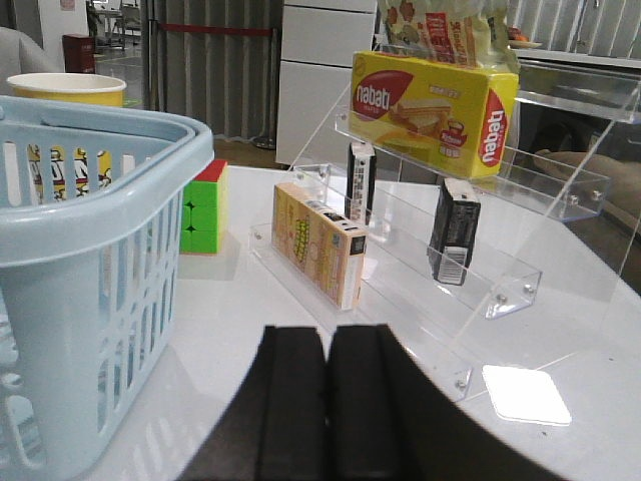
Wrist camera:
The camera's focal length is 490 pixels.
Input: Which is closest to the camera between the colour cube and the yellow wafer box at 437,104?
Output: Should be the yellow wafer box.
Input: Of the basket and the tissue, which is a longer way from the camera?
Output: I'd go with the tissue.
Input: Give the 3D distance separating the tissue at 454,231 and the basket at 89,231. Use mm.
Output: ~268 millimeters
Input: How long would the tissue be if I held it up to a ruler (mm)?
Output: It comes to about 84 millimeters.
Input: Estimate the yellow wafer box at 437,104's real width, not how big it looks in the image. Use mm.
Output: 91 millimeters wide.
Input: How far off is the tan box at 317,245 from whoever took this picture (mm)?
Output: I'd estimate 496 millimeters.
